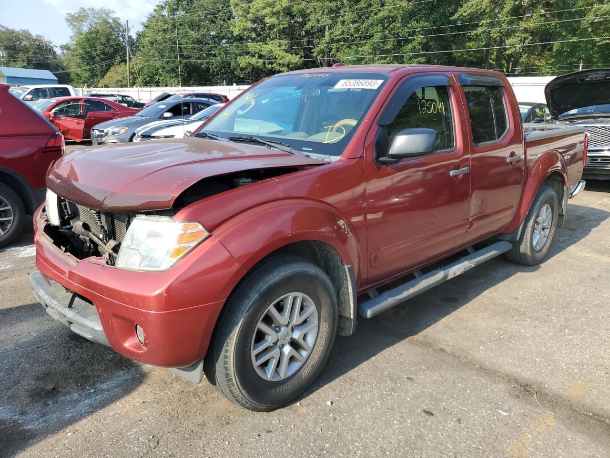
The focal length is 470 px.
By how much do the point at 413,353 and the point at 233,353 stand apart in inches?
60.0

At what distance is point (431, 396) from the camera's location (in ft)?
9.45

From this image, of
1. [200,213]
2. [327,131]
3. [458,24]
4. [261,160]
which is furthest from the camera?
[458,24]

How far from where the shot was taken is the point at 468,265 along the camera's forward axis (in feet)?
12.9

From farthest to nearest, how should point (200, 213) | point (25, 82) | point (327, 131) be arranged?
1. point (25, 82)
2. point (327, 131)
3. point (200, 213)

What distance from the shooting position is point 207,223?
2248mm

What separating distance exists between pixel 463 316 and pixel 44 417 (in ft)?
10.2

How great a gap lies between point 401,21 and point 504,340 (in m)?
39.4

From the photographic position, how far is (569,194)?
5.46 m

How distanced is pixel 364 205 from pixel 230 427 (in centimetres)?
149

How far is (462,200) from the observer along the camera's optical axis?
370 cm

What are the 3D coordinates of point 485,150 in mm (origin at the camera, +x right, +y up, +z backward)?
(1486, 650, -3885)

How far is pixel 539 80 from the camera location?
2600cm

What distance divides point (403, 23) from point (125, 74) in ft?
149

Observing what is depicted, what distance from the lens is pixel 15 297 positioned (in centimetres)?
414

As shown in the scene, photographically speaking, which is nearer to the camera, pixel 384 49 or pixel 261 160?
pixel 261 160

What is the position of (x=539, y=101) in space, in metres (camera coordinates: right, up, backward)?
(12.60, 6.86, -25.36)

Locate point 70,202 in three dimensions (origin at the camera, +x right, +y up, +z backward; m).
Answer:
(-1.51, 0.17, -3.05)

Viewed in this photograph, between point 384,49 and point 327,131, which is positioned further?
point 384,49

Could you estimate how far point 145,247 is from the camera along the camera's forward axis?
228cm

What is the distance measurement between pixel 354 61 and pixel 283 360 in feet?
140

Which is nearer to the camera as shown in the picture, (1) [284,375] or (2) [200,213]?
(2) [200,213]

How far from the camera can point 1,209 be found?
5.32 meters
